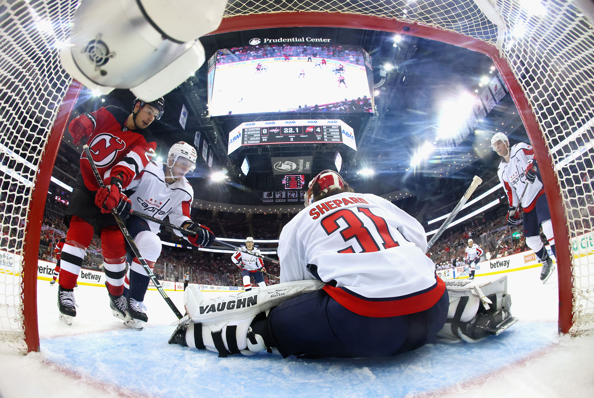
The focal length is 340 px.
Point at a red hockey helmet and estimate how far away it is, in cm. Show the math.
Position in the image: (324, 184)
Endpoints: (305, 196), (340, 175)
Span in pixels = sqrt((340 - 305)^2 + (196 - 175)^2) = 41 px
Real span ≈ 22.0 cm
Depth = focal length * real span / span in pixels = 340 * 22.0 / 41 = 182.4 cm
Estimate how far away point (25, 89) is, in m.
1.41
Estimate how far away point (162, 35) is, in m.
0.73
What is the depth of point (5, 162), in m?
1.36
